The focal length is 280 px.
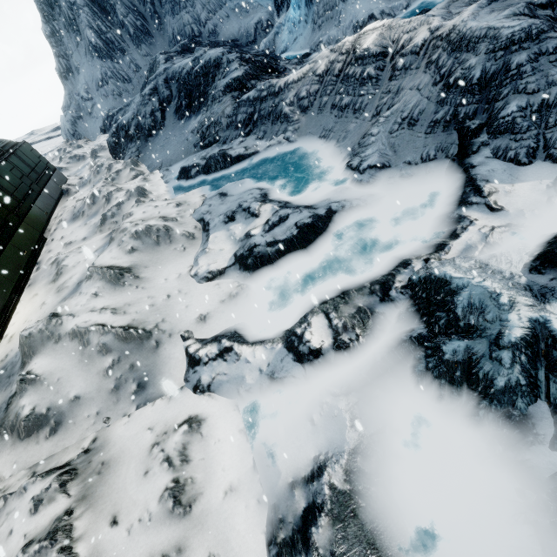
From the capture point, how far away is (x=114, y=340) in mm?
5918

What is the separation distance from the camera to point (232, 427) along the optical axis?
4520mm

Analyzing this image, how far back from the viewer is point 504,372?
3246 mm

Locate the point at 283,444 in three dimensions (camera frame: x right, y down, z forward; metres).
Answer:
(0.07, 2.46, 4.14)

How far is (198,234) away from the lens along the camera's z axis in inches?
337

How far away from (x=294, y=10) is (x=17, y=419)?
2372 cm

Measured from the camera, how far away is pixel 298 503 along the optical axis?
347 centimetres

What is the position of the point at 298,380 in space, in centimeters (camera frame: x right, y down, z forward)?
(34, 170, 462)

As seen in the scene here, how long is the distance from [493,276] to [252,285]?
445cm

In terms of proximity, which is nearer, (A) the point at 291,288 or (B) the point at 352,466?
(B) the point at 352,466

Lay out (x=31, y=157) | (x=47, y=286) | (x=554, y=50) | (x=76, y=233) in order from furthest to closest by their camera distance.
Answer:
(x=31, y=157) → (x=76, y=233) → (x=47, y=286) → (x=554, y=50)

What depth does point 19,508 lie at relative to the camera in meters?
3.87

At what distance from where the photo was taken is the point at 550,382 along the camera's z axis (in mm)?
3117

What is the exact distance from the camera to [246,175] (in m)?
10.5

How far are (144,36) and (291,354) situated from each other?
1357 inches

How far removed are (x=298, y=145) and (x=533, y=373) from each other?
8.99 metres

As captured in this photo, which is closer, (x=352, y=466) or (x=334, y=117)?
(x=352, y=466)

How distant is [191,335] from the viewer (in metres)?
5.96

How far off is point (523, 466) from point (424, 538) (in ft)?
4.39

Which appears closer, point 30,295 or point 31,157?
point 30,295

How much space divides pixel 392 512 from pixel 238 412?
2.52 metres

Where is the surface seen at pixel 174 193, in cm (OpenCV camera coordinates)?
(-463, -378, 1239)

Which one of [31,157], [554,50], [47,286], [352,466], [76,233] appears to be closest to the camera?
[352,466]
